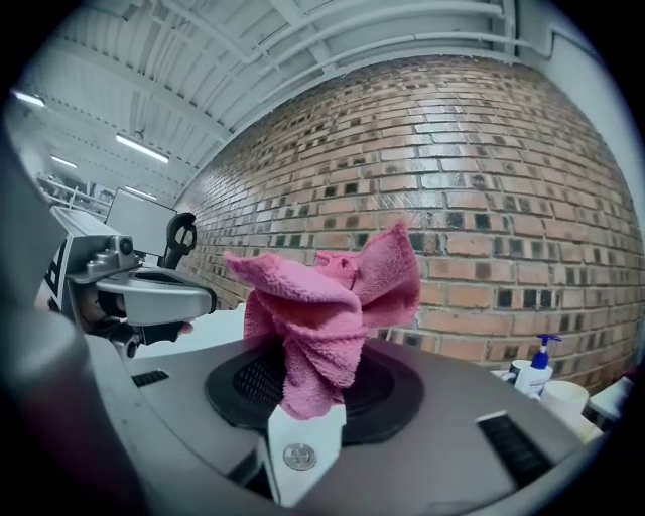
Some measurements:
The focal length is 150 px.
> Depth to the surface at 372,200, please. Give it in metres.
approximately 0.428 metres
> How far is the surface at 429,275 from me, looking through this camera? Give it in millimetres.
approximately 319 millimetres
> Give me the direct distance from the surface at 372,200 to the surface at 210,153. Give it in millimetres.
approximately 2934 millimetres
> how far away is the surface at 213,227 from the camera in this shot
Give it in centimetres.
approximately 96.4 centimetres
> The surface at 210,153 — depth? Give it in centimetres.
approximately 191.9 centimetres
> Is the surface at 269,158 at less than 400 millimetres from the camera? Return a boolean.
false
